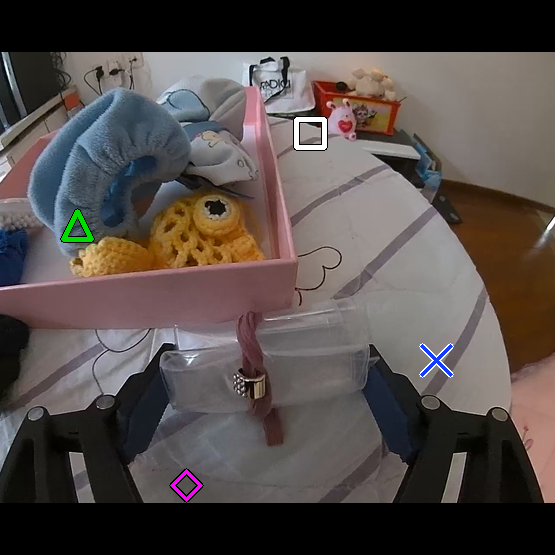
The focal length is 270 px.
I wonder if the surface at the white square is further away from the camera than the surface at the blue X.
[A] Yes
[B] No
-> A
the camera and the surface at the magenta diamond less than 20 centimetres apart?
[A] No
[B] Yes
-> B
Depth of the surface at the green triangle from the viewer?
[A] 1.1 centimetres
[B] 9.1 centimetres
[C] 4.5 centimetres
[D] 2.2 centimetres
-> B
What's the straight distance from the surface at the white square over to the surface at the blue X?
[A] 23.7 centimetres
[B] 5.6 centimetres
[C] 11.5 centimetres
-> A
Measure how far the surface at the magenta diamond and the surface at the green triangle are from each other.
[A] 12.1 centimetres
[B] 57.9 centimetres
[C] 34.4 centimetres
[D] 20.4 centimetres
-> A
